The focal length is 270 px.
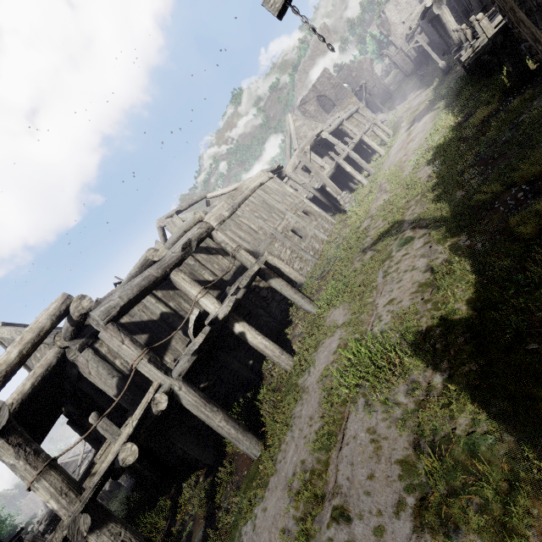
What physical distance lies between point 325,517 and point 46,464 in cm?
455

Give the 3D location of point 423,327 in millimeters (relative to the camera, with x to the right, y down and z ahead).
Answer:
(2512, 925, 4453)

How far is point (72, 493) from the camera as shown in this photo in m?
4.46

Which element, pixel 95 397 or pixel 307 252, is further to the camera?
pixel 307 252

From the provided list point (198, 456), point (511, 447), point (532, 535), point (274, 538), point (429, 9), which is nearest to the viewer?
point (532, 535)

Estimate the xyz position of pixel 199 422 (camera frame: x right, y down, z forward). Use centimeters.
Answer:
(-204, 431, 772)

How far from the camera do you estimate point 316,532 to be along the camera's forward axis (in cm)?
352

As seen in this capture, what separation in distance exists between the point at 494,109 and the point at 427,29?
131 ft

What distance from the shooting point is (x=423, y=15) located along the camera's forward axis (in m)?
15.5

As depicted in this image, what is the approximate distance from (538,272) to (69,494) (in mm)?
7874

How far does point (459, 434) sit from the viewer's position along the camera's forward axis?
9.74 feet

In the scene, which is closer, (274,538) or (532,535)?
(532,535)

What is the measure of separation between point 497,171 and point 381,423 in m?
6.39

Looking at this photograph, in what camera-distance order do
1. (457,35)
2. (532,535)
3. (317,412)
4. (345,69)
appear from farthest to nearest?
(345,69) > (457,35) > (317,412) > (532,535)

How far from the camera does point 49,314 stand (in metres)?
5.86

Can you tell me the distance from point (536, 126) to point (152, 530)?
14.7 meters

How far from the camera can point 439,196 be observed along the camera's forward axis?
295 inches

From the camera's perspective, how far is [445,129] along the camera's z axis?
12258 mm

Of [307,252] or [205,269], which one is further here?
[307,252]

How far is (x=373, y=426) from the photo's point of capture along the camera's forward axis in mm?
3902

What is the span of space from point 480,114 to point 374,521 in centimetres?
1215

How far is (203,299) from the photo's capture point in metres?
7.58

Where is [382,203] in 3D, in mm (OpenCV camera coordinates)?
(4617, -2791, 11234)
